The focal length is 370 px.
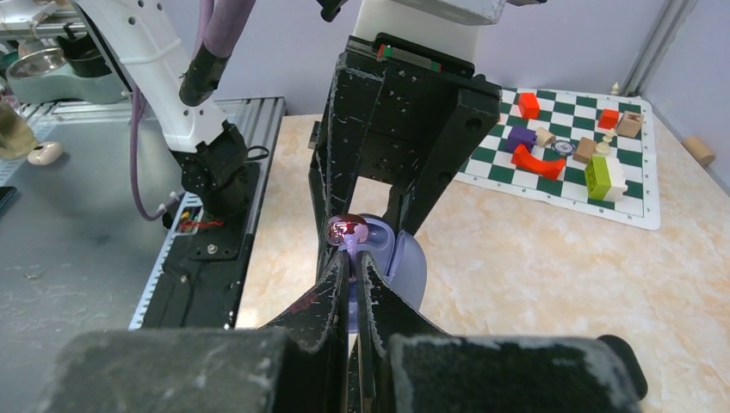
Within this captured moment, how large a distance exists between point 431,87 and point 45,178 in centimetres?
77.0

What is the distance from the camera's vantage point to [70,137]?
73.4 centimetres

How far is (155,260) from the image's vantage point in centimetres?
52.4

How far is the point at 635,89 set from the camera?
2.475 feet

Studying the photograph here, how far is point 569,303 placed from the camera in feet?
1.487

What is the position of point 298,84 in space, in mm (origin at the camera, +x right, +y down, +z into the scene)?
(-137, -255, 762)

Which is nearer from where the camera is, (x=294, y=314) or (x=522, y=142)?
(x=294, y=314)

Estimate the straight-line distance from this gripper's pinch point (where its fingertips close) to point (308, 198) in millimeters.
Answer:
454

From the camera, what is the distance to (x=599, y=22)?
2.222 feet

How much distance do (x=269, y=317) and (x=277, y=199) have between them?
203 millimetres

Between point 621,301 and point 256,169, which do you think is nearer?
point 621,301

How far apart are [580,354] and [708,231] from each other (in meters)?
0.658

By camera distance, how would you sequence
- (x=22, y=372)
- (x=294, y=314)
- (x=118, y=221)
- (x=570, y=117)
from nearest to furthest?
(x=294, y=314) → (x=22, y=372) → (x=118, y=221) → (x=570, y=117)

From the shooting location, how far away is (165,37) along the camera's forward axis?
39.2cm

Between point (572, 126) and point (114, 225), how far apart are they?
0.791 metres

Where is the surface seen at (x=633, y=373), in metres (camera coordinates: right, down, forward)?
(0.277, 0.171, 0.381)

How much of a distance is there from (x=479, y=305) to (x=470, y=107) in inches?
13.78

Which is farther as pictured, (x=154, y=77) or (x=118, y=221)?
(x=118, y=221)

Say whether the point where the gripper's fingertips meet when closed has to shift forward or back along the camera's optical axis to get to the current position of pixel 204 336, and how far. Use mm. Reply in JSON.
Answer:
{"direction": "back", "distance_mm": 115}

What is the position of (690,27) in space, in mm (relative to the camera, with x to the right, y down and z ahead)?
(560, -313, 634)

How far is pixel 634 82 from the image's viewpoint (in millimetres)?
747

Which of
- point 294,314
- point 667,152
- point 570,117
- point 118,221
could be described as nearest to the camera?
point 294,314

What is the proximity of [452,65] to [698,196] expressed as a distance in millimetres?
596

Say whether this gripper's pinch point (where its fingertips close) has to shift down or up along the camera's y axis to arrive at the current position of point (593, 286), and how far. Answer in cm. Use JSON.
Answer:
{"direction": "down", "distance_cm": 7.8}

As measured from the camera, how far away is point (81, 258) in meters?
0.534

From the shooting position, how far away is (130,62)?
1.273 ft

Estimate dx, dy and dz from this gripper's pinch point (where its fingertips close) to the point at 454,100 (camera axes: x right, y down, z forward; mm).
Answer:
(44, -70, 20)
